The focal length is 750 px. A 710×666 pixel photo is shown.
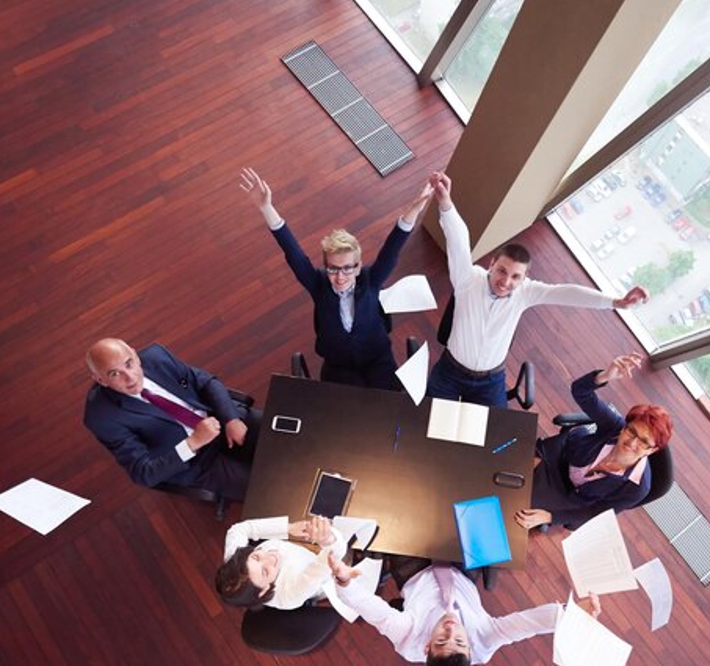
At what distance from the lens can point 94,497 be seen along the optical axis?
384 centimetres

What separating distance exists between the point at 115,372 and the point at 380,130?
9.16 feet

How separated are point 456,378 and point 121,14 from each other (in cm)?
345

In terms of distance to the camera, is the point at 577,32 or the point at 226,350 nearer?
the point at 577,32

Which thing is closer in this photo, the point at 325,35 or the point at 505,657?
the point at 505,657

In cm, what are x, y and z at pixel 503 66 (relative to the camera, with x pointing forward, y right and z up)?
(336, 66, 118)

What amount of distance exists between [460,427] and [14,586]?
238 cm

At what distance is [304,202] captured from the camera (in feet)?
15.2

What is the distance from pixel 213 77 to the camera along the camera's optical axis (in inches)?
193

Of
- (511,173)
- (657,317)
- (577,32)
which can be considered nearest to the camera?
(577,32)

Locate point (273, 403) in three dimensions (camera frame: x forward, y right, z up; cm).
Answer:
(307, -34, -29)

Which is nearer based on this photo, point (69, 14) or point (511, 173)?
point (511, 173)

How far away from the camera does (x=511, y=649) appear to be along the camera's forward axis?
372cm

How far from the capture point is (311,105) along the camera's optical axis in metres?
4.90

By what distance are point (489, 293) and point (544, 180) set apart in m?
1.06

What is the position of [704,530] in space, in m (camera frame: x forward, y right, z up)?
(4.07, 1.88, -1.06)

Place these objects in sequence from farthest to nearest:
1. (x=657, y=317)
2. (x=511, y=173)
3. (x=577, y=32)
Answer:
1. (x=657, y=317)
2. (x=511, y=173)
3. (x=577, y=32)

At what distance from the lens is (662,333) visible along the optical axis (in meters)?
4.42

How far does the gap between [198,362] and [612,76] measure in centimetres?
251

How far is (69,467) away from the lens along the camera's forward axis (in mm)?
3889

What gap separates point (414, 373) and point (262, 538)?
874 millimetres

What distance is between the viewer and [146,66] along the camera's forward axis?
488cm

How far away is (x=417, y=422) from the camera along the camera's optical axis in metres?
3.07
